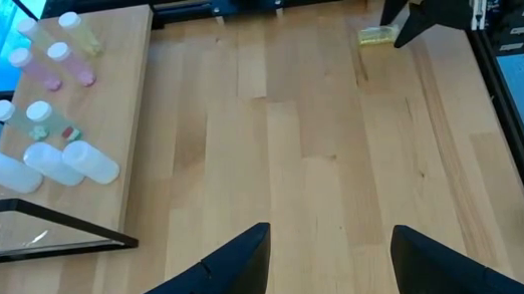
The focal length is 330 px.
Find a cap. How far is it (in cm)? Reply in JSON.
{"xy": [40, 109], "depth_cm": 39.5}
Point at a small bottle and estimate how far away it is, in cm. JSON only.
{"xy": [82, 156], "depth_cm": 36.8}
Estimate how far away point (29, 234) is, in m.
0.399
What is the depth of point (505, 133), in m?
0.456
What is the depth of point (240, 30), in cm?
56.7
